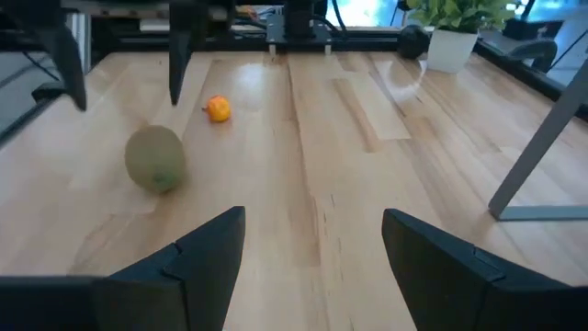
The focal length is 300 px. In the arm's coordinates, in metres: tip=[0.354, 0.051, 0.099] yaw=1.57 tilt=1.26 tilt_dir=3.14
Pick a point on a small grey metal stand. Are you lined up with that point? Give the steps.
Small grey metal stand: pixel (546, 212)
Spot straight below the gripper: below the picture
Error right in the picture ≈ 0.219 m
Error up in the picture ≈ 0.112 m
Picture right, in the arm's axes = (cos(yaw), sin(yaw)) = (cos(1.57), sin(1.57)) = (0.001, 1.000)
Picture up, in the arm's axes = (-sin(yaw), cos(yaw)) = (-1.000, 0.001)
Move = error right × picture right + error up × picture up = 0.219 × (0.001, 1.000) + 0.112 × (-1.000, 0.001) = (-0.112, 0.219) m
Target = tip + move = (0.354, 0.051) + (-0.112, 0.219) = (0.242, 0.270) m
Length of the move = √((-0.112)² + 0.219²) = 0.246 m
Lined up (within 0.02 m)? 0.246 ≥ 0.02, so no
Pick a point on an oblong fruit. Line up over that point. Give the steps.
Oblong fruit: pixel (153, 150)
Spot straight below the gripper: below the picture
Error right in the picture ≈ -0.127 m
Error up in the picture ≈ 0.135 m
Picture right, in the arm's axes = (cos(yaw), sin(yaw)) = (cos(1.57), sin(1.57)) = (0.001, 1.000)
Picture up, in the arm's axes = (-sin(yaw), cos(yaw)) = (-1.000, 0.001)
Move = error right × picture right + error up × picture up = -0.127 × (0.001, 1.000) + 0.135 × (-1.000, 0.001) = (-0.135, -0.127) m
Target = tip + move = (0.354, 0.051) + (-0.135, -0.127) = (0.219, -0.076) m
Length of the move = √((-0.135)² + (-0.127)²) = 0.185 m
Lined up before moving (within 0.02 m)? 0.185 ≥ 0.02, so no
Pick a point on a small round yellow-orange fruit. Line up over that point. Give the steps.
Small round yellow-orange fruit: pixel (217, 109)
Spot straight below the gripper: below the picture
Error right in the picture ≈ -0.101 m
Error up in the picture ≈ 0.256 m
Picture right, in the arm's axes = (cos(yaw), sin(yaw)) = (cos(1.57), sin(1.57)) = (0.001, 1.000)
Picture up, in the arm's axes = (-sin(yaw), cos(yaw)) = (-1.000, 0.001)
Move = error right × picture right + error up × picture up = -0.101 × (0.001, 1.000) + 0.256 × (-1.000, 0.001) = (-0.256, -0.101) m
Target = tip + move = (0.354, 0.051) + (-0.256, -0.101) = (0.098, -0.050) m
Length of the move = √((-0.256)² + (-0.101)²) = 0.275 m
Lined up before moving (within 0.02 m)? 0.275 ≥ 0.02, so no
